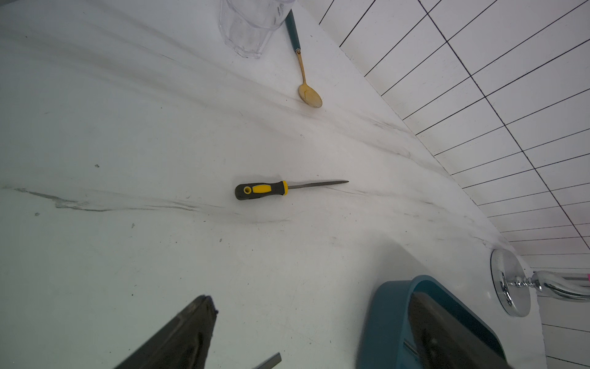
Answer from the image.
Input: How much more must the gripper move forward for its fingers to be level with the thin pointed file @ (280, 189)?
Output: About 155 mm
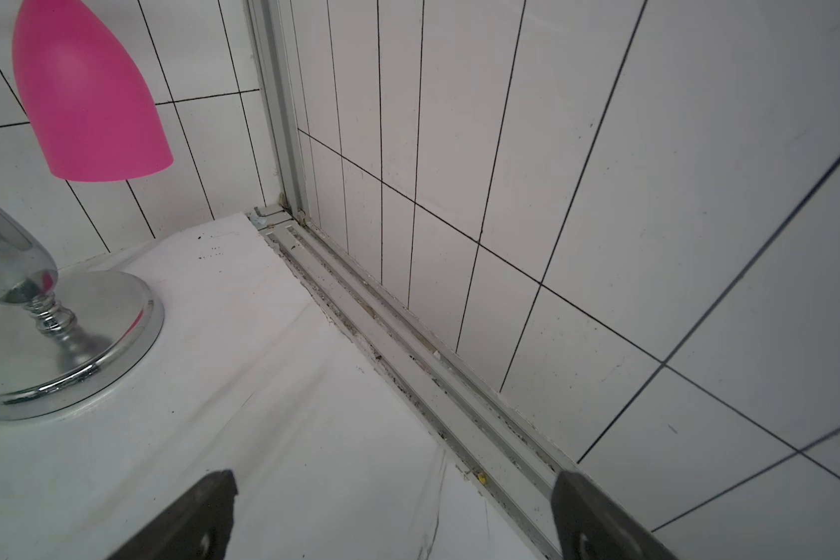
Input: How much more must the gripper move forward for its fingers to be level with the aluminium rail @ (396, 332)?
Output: About 237 mm
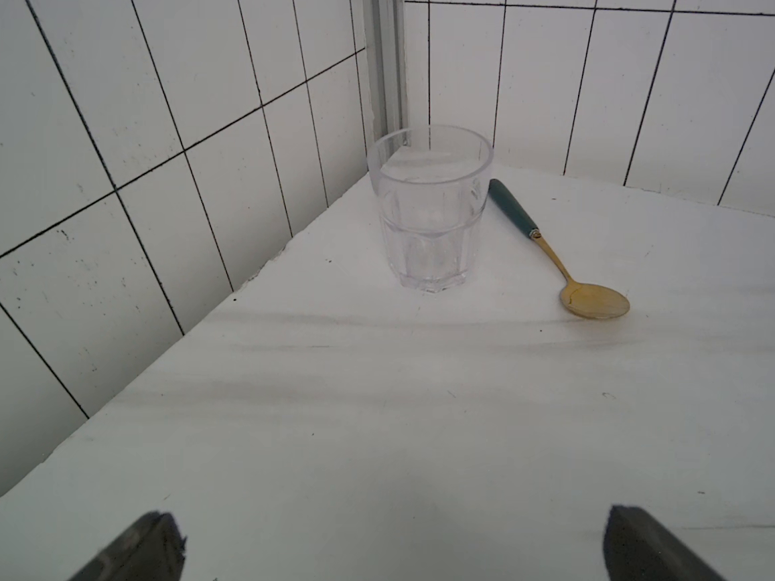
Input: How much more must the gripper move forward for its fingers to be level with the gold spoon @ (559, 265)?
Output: About 233 mm
